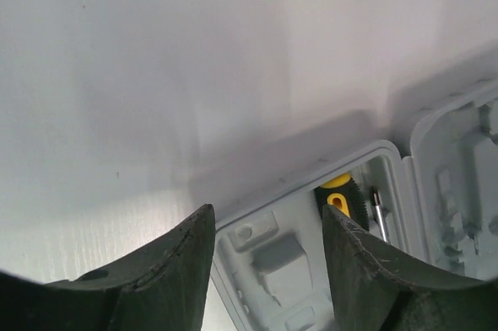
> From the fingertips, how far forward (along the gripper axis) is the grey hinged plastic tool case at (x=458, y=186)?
2.4 inches
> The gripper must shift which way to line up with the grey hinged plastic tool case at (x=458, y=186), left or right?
right
